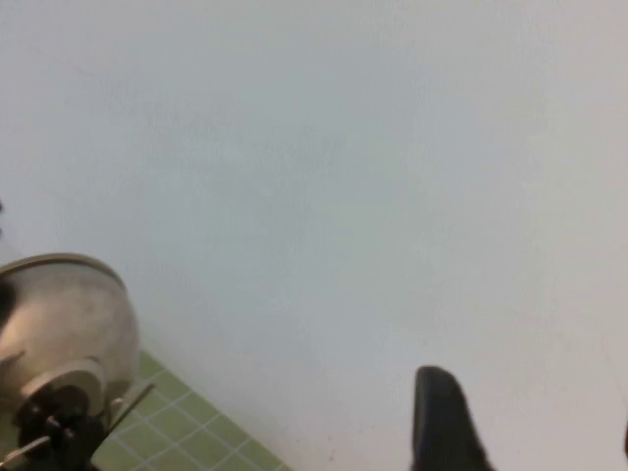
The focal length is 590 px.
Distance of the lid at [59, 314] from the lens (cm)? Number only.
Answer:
43.6
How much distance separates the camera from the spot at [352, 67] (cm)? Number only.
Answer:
47.5
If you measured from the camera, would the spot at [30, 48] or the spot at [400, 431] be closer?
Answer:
spot at [400, 431]
